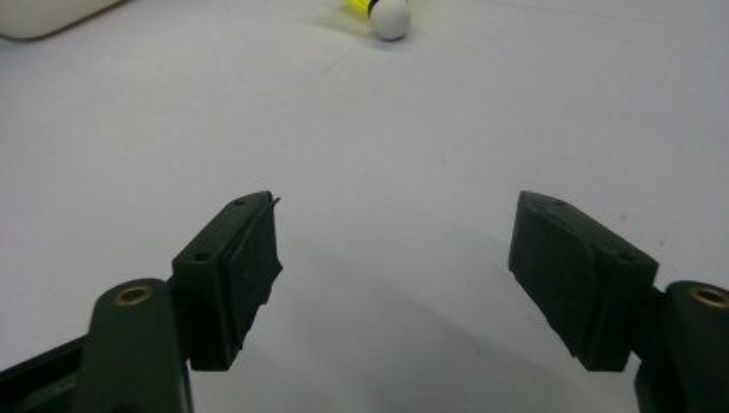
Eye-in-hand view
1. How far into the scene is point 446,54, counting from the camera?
That's 23.2 cm.
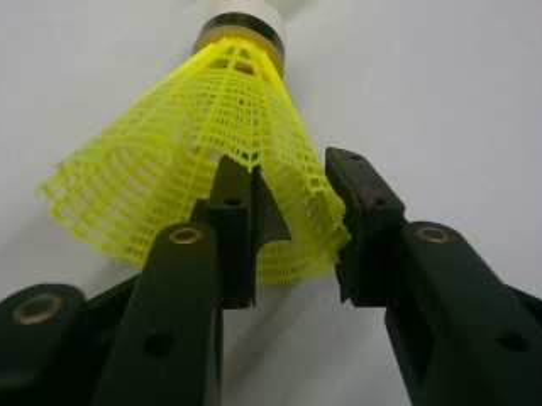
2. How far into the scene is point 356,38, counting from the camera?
That's 13.7 cm.
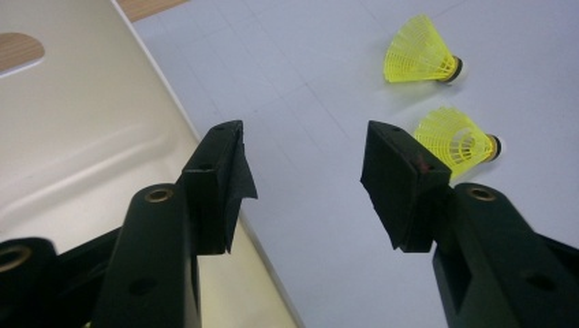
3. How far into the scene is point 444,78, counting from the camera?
That's 30.1 cm.
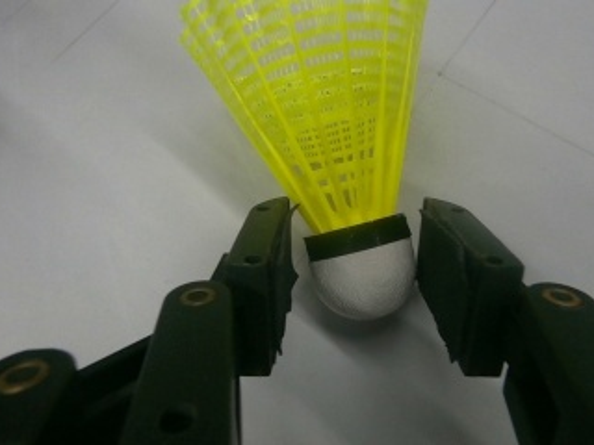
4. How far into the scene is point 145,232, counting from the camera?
That's 12.7 cm.
